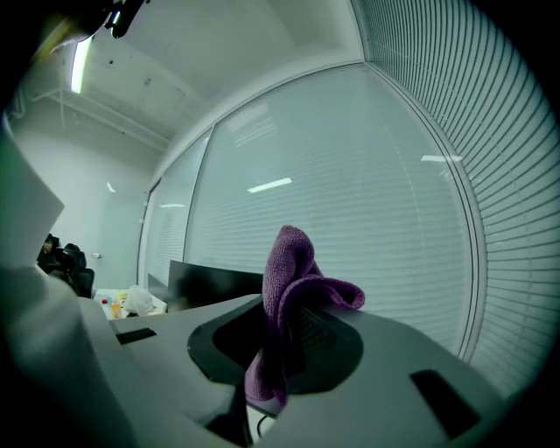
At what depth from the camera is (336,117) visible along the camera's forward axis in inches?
16.48

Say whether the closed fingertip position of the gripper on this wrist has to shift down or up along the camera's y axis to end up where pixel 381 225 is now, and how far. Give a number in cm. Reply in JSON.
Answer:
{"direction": "up", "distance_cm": 5.5}

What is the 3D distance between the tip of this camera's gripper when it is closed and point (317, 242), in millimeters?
280

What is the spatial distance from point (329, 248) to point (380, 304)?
0.650 ft

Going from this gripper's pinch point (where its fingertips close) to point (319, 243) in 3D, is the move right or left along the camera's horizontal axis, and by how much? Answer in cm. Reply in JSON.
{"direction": "right", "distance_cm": 11.6}

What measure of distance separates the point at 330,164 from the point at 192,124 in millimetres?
2090

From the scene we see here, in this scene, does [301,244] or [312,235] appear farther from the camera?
[312,235]

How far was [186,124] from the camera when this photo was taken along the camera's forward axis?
5.157 ft

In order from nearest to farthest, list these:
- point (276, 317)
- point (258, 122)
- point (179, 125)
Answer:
point (276, 317), point (258, 122), point (179, 125)

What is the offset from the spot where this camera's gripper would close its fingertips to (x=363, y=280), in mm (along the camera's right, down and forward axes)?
(212, 82, 177)

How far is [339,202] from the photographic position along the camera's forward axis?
359mm

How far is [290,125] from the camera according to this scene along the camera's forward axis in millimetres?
523

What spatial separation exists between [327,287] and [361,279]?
0.920 feet

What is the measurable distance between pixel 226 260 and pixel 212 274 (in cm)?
20.7

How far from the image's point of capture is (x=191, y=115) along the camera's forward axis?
1635 mm

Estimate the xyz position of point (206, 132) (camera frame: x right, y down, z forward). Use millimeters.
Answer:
(-738, -923, 1043)

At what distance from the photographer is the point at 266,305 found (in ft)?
0.275

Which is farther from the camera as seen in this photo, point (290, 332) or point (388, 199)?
point (388, 199)

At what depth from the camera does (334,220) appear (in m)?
0.354

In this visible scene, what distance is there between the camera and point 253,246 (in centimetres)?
46.8

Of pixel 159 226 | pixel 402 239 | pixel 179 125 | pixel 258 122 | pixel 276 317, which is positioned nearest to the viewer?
pixel 276 317

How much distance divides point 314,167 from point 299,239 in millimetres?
400

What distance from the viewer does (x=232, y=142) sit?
719mm

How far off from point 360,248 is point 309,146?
1.300 feet

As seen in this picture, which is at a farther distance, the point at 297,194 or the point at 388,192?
the point at 297,194

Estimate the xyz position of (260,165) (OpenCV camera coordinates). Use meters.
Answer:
(-0.090, -0.263, 0.545)

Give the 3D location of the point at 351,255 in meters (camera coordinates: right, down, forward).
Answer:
(0.181, 0.077, 0.312)
